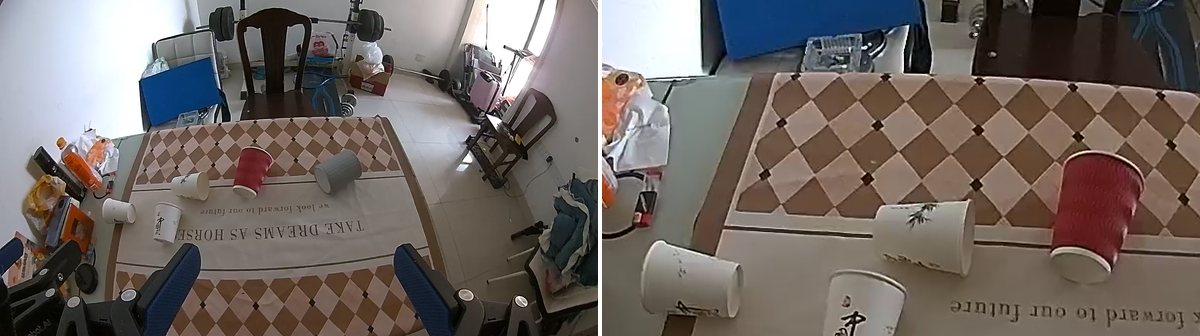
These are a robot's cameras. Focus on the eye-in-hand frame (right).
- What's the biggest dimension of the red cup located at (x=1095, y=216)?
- 13.0 centimeters
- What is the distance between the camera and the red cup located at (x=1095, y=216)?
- 54.3 centimeters
